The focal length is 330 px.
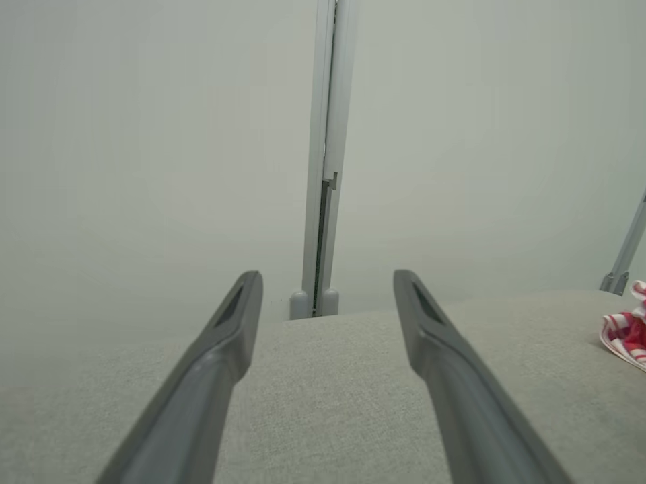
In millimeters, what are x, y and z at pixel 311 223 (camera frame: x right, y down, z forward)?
(-22, -37, 690)

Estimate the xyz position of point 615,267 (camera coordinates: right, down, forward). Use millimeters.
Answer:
(952, 83, 1007)

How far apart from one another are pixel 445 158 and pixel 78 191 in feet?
2.29

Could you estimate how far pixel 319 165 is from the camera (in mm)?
653

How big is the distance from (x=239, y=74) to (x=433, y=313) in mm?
586

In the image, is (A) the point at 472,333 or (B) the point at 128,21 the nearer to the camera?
(A) the point at 472,333

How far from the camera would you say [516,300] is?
498mm

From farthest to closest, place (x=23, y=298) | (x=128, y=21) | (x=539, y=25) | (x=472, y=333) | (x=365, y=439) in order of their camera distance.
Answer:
(x=539, y=25) > (x=23, y=298) > (x=128, y=21) > (x=472, y=333) > (x=365, y=439)

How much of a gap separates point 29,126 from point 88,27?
0.561 feet

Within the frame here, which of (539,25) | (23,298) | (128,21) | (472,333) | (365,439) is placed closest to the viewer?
(365,439)

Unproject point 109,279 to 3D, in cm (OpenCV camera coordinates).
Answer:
(-39.4, 7.1, 61.3)

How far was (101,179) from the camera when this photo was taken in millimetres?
556

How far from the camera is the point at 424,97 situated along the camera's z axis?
0.66 meters

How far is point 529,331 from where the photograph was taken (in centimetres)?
39.4

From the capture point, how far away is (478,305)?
1.533ft

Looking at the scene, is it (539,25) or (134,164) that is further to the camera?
(539,25)

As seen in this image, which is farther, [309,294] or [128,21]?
[309,294]

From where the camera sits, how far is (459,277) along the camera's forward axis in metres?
0.85

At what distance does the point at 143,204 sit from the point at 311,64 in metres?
0.38

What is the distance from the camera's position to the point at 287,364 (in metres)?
0.32

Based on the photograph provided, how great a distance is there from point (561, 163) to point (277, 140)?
2.344ft

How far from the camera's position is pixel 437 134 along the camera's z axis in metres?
0.69

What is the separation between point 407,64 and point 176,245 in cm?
55.4
